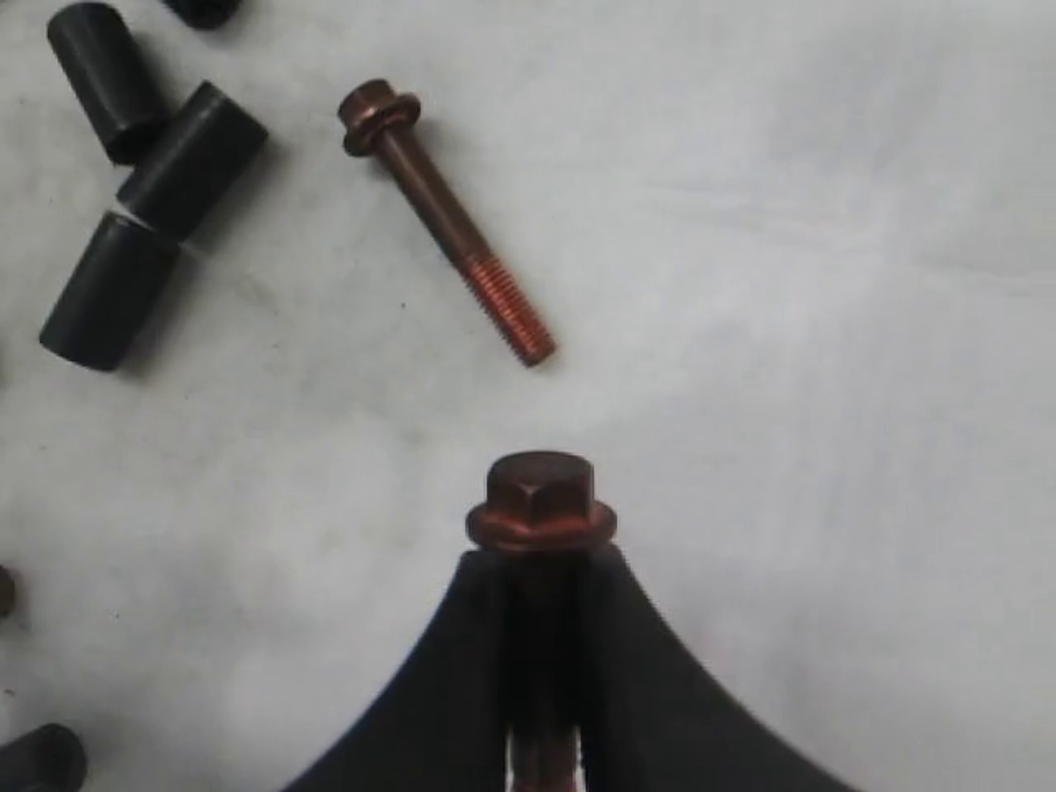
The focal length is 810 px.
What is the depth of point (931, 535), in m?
0.175
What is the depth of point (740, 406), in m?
0.180
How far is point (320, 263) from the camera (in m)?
0.190
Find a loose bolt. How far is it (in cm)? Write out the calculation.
Position in the image: (449, 216)
Edges: (360, 86), (505, 341)
Span in the image = √((505 - 360)² + (341 - 86)²) = 293 px
Physical span ≈ 6.3 cm
Distance from the camera = focal length · physical span / span in the image = 810 · 6.3 / 293 = 17.4 cm
